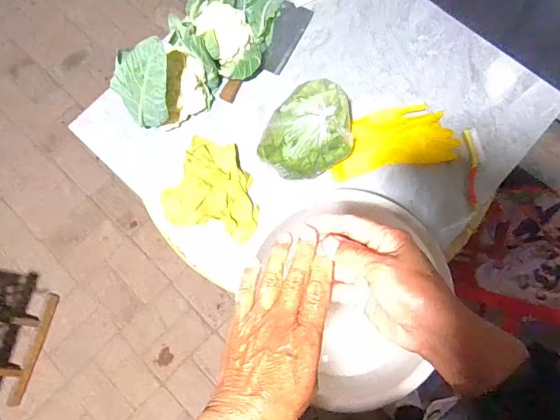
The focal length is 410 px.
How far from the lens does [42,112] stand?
129.8 cm

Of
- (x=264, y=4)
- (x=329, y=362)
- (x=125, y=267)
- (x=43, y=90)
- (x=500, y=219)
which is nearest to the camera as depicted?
(x=329, y=362)

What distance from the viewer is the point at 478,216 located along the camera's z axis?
2.693 ft

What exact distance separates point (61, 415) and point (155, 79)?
94.7cm

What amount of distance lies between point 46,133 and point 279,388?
1.279 metres

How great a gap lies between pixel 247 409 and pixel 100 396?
1.010 meters

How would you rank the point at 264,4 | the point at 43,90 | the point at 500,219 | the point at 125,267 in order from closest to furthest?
the point at 264,4, the point at 500,219, the point at 125,267, the point at 43,90

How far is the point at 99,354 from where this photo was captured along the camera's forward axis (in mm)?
1137

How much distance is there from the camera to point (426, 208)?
33.05 inches

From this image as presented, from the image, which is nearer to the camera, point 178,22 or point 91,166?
point 178,22

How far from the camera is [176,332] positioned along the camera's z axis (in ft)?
3.724

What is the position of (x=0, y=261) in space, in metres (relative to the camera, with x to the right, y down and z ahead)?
(-0.817, 0.152, 1.189)

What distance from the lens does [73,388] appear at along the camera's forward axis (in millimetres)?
1113

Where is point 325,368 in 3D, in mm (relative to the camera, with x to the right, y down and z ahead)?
(84, 289, 742)

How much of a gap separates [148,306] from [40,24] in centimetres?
101.5

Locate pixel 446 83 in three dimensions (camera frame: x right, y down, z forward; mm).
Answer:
(361, -274, 882)

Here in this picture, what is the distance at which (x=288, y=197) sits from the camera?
0.851m

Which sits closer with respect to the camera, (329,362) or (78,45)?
(329,362)

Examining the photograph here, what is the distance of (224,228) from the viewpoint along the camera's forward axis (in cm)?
82.0

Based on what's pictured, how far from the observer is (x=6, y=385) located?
1.091 metres

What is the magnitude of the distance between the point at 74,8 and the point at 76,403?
49.20 inches

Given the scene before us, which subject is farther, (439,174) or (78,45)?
(78,45)

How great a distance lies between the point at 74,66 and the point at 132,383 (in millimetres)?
1014
